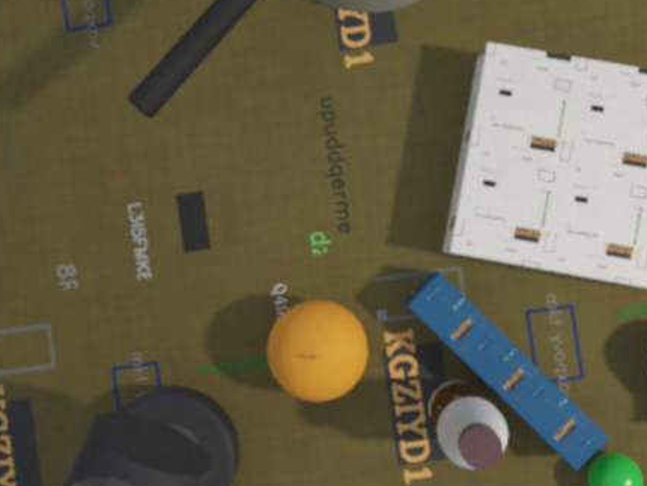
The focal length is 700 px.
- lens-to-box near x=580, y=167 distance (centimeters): 55.8
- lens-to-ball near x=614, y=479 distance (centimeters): 56.6
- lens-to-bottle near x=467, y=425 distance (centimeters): 50.8
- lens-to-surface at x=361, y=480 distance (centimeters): 61.8
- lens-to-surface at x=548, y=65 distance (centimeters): 56.1
